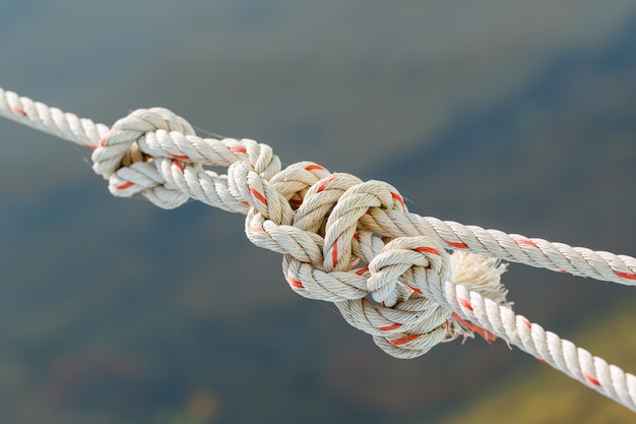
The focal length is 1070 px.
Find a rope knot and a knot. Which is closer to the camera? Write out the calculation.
Rope knot: pixel (137, 161), depth ≈ 49.5 cm
Knot: pixel (300, 224), depth ≈ 42.5 cm
Compare the depths: 42.5 < 49.5
Answer: knot
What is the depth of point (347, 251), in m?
0.42
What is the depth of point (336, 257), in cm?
42.0
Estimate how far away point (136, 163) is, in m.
0.49
